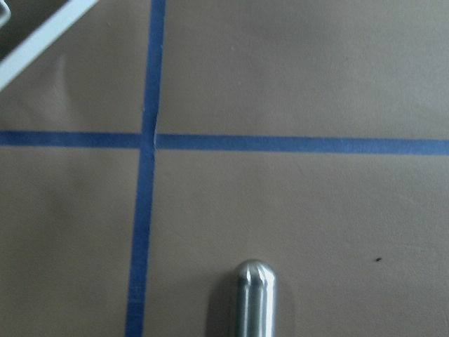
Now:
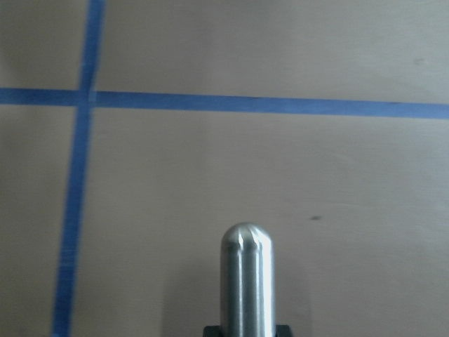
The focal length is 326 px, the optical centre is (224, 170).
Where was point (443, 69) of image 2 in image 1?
out of view
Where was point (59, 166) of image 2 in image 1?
[127, 206]
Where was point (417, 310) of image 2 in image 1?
out of view
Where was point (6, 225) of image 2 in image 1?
[79, 262]
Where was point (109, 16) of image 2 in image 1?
[169, 61]
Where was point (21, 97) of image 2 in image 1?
[90, 140]
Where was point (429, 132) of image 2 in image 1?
out of view
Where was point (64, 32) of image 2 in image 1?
[128, 77]
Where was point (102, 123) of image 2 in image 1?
[164, 164]
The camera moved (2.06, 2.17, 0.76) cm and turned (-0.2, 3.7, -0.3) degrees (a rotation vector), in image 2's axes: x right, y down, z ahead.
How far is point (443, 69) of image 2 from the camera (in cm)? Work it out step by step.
Match in image 1: out of view, so can't triangulate
Depth ≈ 19.5 cm
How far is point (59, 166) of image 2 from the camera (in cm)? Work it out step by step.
Match in image 1: (127, 206)
Lens distortion: small
Corrected for the turn = (127, 206) rotated by (0.2, -3.7, 0.3) degrees = (103, 205)
Disparity in x = 103 − 59 = 44 px
Pixels from centre = 103 − 224 = -121 px
Depth = (focal length × move right − pixels from centre × move ahead) / disparity = (326 × 2.06 − (-121) × 0.76) / 44 = (671.56 − (-91.96)) / 44 = 763.52 / 44 = 17.4 cm
